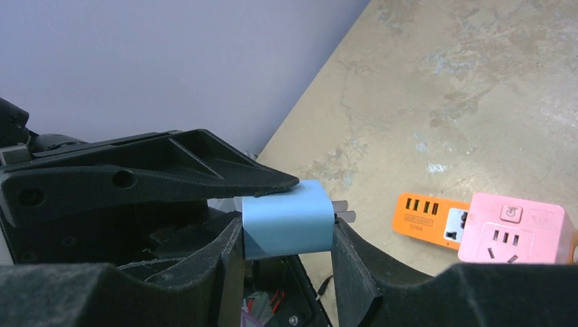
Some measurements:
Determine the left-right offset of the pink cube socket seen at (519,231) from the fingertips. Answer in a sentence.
Compared with the fingertips, the pink cube socket seen at (519,231) sits off to the side by 0.167 m to the right.
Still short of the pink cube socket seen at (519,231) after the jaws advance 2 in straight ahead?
No.
